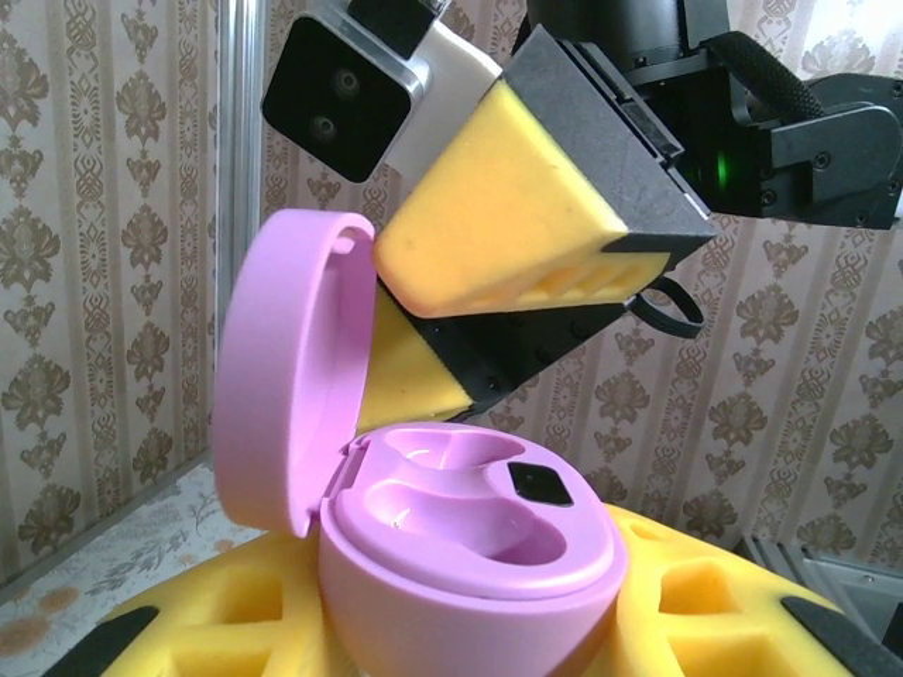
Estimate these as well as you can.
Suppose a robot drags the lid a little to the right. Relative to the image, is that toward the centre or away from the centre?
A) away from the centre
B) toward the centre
B
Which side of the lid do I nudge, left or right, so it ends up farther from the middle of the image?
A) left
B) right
B
